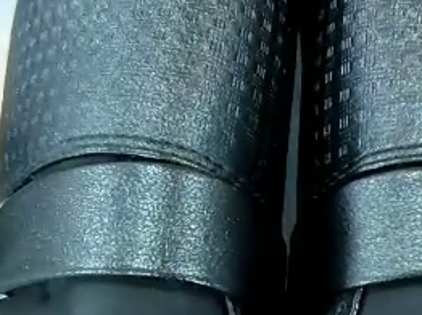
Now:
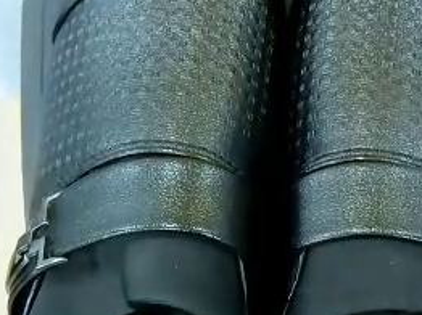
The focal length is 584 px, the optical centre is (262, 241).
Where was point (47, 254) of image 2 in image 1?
moved
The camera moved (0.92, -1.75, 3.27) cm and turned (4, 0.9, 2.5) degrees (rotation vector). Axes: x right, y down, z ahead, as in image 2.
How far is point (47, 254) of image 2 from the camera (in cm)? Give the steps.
Same point in image 1: it moved, so can't triangulate
Depth by eye ≈ 14.5 cm
